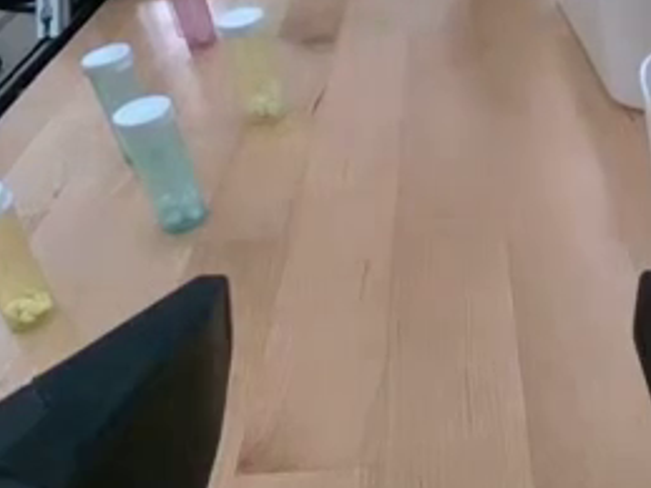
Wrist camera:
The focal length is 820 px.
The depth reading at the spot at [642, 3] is 13.6 in.
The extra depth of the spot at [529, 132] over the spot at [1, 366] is 2.1 in.
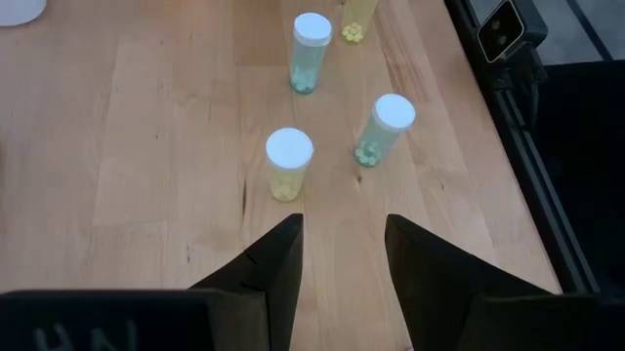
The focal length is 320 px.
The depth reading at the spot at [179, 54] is 11.1 in.
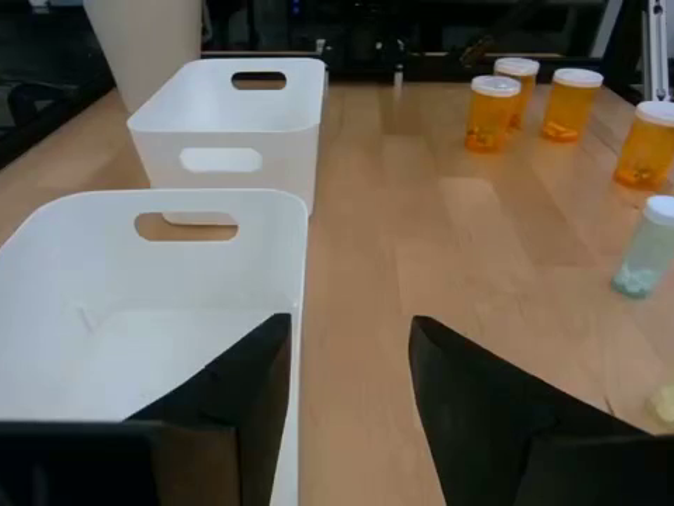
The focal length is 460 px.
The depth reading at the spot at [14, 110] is 21.7 in.
